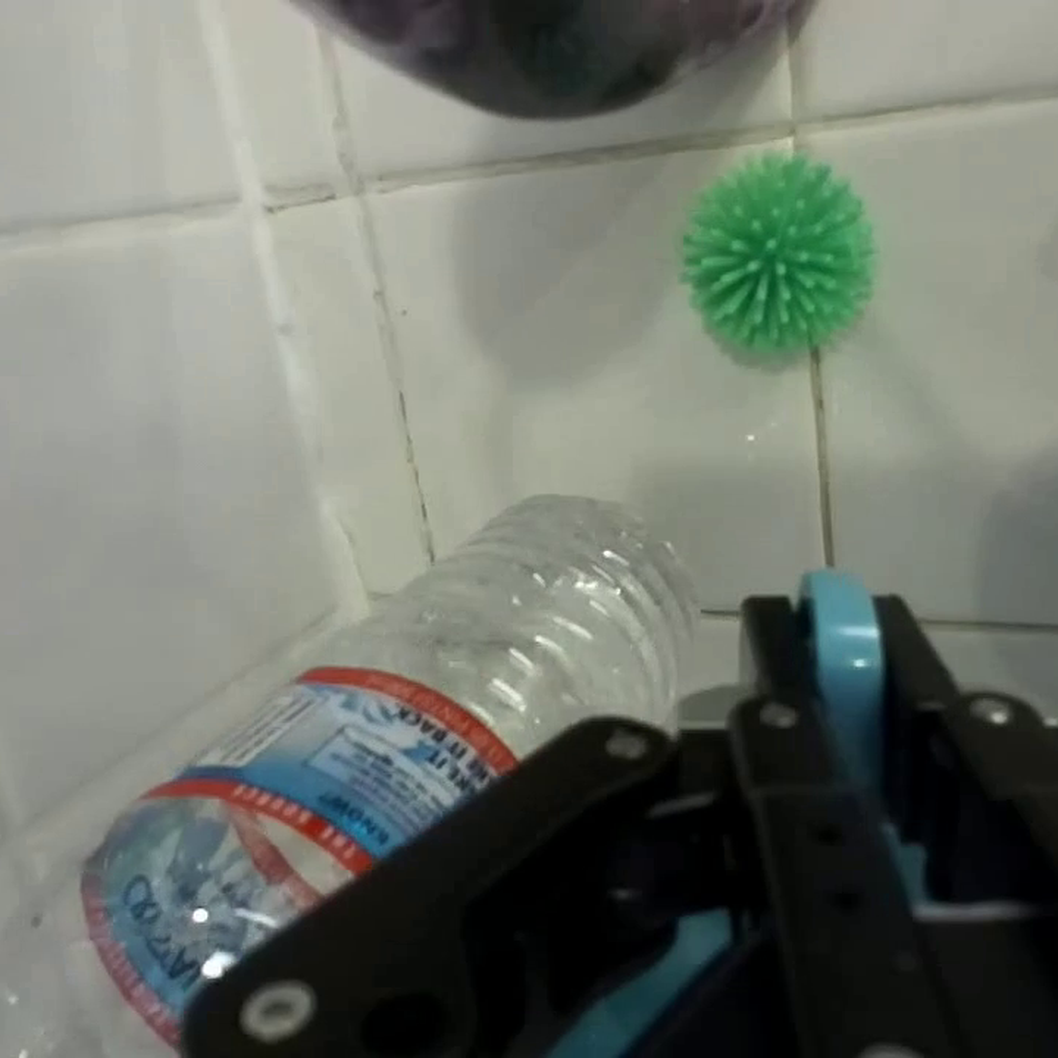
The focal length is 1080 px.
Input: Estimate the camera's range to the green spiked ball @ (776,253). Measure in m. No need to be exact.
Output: 0.21 meters
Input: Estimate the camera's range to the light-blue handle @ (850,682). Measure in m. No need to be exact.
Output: 0.15 meters
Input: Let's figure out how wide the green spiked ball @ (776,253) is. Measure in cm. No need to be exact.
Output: 4 centimeters
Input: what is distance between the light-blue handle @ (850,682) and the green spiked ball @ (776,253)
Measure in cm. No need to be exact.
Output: 9 centimeters
